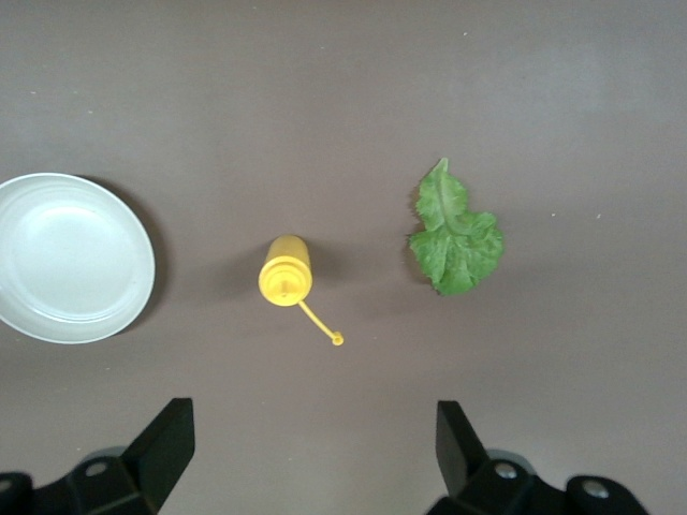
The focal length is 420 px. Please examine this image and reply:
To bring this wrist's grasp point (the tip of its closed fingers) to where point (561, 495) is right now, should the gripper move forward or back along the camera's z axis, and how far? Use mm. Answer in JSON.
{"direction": "back", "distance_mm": 63}

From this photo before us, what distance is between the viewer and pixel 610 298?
22.70 inches

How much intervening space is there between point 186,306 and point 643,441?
0.709 metres

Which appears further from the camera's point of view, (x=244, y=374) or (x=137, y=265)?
(x=244, y=374)

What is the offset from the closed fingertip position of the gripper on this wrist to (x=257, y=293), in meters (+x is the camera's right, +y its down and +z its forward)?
(-0.101, -0.017, 0.357)

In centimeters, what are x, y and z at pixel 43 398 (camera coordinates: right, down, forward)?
(-38.5, 17.7, 52.3)

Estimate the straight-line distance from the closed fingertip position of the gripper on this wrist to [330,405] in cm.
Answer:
42.7

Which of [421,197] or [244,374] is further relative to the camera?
[244,374]

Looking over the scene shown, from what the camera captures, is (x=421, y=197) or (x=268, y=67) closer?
(x=268, y=67)

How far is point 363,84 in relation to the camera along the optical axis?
477 millimetres

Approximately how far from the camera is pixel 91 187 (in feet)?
1.474

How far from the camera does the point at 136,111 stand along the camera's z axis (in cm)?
45.9

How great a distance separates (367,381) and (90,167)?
1.409ft

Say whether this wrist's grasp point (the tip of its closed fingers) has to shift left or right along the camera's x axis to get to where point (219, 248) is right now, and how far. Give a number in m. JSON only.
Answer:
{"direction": "left", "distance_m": 0.143}

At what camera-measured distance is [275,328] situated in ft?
1.753

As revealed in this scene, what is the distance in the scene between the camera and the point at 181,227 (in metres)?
0.493

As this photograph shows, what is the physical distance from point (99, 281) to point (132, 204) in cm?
10.1

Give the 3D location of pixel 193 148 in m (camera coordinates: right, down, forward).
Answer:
(-0.175, -0.127, 0.474)

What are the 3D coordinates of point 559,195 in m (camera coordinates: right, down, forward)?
(0.276, -0.082, 0.534)

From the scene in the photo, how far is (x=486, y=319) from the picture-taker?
1.848 ft

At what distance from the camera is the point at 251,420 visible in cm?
56.0

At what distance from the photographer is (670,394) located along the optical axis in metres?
0.625

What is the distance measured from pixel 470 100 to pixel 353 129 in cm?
14.5

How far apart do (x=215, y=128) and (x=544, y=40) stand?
1.315 feet

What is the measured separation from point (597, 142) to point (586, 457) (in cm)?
47.1
